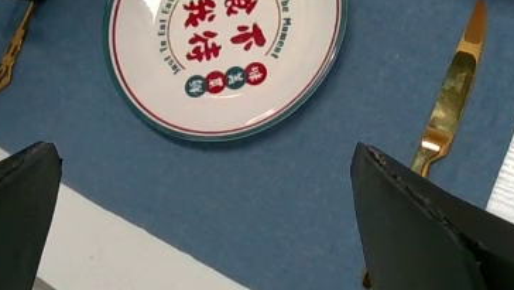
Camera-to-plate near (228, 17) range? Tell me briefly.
Approximately 17.6 inches.
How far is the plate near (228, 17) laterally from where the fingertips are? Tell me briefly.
0.2 inches to the right, more or less.
